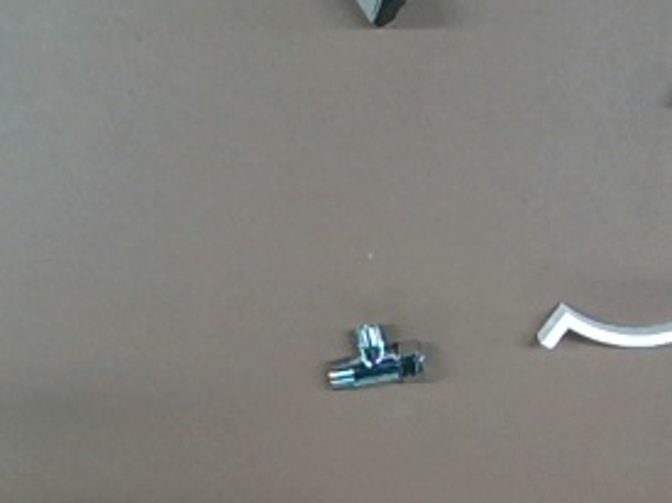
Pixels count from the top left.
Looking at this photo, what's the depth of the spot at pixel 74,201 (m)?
I'd estimate 0.605m.
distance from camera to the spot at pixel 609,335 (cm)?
About 56.0cm from the camera.
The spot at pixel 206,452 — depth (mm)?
Roughly 607mm.
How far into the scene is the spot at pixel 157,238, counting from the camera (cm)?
Its depth is about 60.1cm.
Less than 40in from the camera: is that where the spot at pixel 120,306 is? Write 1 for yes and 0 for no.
1
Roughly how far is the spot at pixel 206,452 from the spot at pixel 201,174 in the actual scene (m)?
That's roughly 0.176m.
